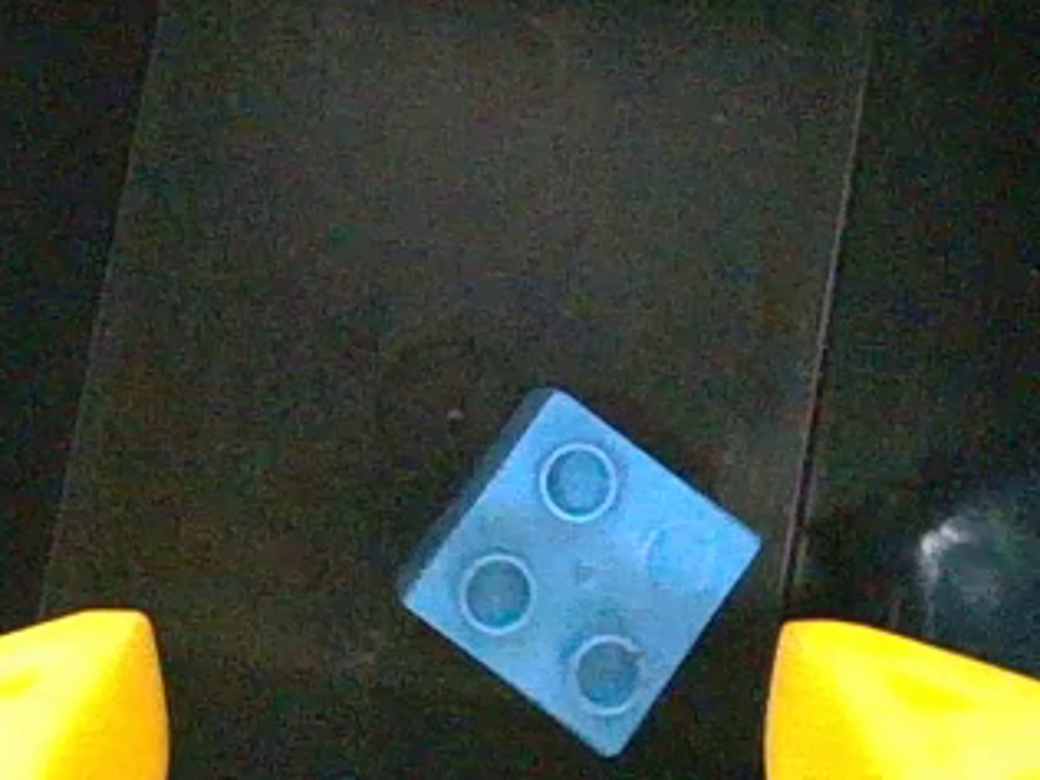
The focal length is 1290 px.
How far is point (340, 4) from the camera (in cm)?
17.6
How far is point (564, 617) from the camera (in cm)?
15.3
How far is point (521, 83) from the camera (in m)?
0.177
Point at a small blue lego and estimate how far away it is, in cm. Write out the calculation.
Pixel: (580, 574)
Edges: (473, 494), (689, 651)
Size in the image = sqrt((689 - 473)**2 + (651 - 494)**2) = 267 px
Real size ~ 3.2 cm
Depth = focal length * real size / size in the image = 1290 * 3.2 / 267 = 15.5 cm
